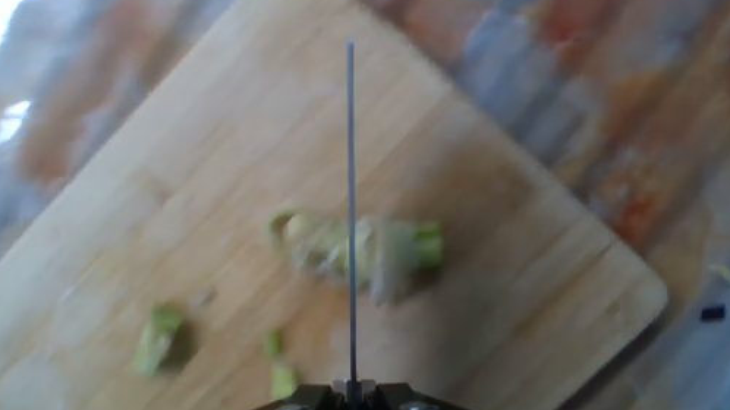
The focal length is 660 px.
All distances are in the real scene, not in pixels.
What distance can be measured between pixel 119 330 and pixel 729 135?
0.978 feet

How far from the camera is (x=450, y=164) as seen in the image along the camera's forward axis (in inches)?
11.75

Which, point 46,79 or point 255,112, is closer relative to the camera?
point 255,112

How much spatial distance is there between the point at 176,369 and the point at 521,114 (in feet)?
0.66

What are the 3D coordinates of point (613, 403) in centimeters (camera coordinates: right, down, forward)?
(12.1, 9.6, 32.2)

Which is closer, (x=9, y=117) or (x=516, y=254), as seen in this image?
(x=516, y=254)

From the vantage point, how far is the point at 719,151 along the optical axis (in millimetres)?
309

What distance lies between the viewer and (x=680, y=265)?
1.031ft

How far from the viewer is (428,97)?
0.971 feet

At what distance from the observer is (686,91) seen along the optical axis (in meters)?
0.31

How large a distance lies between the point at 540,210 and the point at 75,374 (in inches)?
9.07

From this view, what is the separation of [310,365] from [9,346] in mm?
143

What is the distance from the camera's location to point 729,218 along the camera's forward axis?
311mm

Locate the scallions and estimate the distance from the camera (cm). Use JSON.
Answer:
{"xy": [362, 254], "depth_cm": 30.0}

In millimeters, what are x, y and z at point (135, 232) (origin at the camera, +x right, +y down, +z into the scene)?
(-106, 13, 307)

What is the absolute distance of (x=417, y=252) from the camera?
0.989 feet

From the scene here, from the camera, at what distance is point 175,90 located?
11.82 inches
